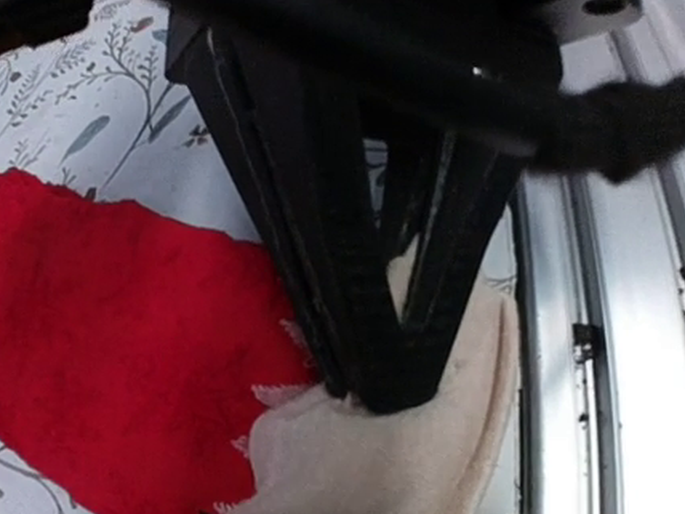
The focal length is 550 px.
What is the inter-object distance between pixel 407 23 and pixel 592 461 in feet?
0.32

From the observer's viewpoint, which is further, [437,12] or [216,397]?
[216,397]

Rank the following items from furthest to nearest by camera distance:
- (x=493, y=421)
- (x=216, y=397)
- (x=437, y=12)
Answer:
(x=216, y=397)
(x=493, y=421)
(x=437, y=12)

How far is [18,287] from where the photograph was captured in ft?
0.50

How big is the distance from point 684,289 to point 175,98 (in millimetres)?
183

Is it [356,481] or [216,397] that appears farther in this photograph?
[216,397]

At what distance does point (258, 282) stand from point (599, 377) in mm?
86

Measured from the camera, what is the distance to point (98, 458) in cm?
12.2

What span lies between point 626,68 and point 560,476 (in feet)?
0.44

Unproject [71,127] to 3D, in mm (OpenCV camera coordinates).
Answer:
(-114, -55, 206)

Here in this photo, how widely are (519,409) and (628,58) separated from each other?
0.417 ft

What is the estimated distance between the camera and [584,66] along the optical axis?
0.538 ft

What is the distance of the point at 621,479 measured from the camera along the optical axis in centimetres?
10.1

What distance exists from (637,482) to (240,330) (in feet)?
0.33

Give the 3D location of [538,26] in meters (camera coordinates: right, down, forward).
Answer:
(0.037, -0.045, 0.094)

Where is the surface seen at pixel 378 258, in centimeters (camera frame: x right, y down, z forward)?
(0.6, 0.0, 8.9)

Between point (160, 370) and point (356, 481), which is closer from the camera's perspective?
point (356, 481)

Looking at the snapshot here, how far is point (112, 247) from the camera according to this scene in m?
0.15

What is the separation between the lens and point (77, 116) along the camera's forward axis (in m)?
0.21

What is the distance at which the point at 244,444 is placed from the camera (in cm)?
11.7

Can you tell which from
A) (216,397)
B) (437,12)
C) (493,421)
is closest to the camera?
(437,12)

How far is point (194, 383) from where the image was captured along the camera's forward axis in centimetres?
12.6

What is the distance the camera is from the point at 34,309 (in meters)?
0.15
